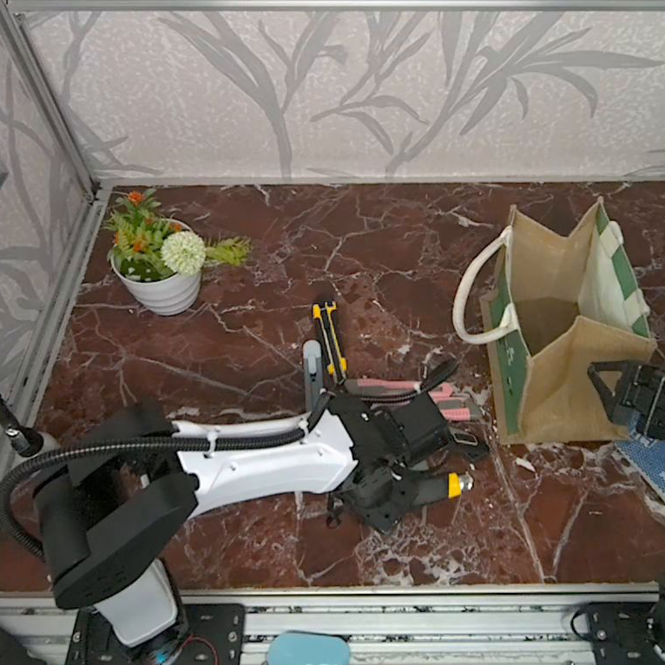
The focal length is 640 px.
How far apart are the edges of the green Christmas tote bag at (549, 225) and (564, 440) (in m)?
0.301
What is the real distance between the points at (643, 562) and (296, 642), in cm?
44.5
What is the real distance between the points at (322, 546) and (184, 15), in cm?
80.0
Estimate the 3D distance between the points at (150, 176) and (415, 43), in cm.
58.3
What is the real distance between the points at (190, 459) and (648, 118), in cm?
102.9
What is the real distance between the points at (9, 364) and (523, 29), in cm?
98.5
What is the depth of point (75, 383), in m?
0.968
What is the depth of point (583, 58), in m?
1.071
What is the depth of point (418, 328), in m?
1.030
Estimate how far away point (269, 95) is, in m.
1.124
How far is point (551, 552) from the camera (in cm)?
81.6
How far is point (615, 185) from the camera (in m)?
1.243
